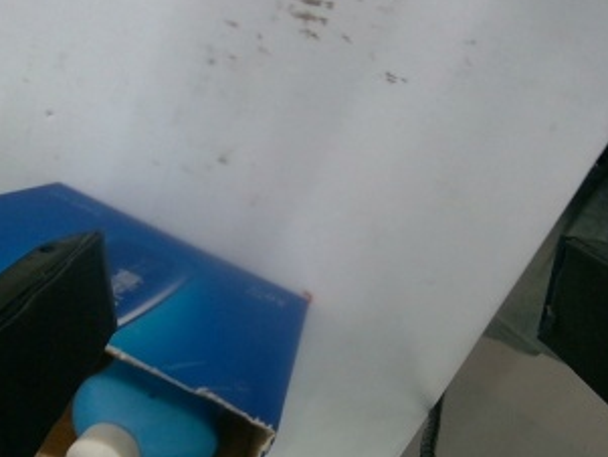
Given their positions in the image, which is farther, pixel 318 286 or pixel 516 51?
pixel 318 286

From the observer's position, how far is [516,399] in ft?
3.525

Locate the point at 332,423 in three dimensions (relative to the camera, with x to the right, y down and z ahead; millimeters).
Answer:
(26, 183, 411)

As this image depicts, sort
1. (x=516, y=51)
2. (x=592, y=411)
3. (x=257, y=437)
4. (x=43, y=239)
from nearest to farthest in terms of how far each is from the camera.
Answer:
(x=257, y=437), (x=43, y=239), (x=516, y=51), (x=592, y=411)

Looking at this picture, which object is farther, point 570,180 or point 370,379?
point 370,379

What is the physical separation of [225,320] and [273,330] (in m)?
0.037

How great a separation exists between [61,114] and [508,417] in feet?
3.794

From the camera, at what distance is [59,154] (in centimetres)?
36.9

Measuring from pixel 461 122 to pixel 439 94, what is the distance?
2.7 centimetres

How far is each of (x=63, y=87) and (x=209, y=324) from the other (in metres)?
0.236

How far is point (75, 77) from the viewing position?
350 mm

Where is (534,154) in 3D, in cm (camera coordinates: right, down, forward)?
(17.1, -5.5, 33.3)

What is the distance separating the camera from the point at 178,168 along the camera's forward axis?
1.185ft

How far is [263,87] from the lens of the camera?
338 millimetres

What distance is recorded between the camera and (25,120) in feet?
1.193

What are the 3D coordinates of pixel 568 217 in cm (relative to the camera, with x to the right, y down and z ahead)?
(27.5, -1.1, 46.7)

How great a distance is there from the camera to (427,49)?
0.321 meters

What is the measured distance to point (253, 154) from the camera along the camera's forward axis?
35.2 cm

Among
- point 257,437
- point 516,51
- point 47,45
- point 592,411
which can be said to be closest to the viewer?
point 257,437

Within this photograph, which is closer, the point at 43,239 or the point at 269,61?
the point at 43,239

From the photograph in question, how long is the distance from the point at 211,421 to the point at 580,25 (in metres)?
0.355

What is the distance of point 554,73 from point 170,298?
0.310 metres

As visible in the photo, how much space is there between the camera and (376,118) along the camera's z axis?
1.103ft
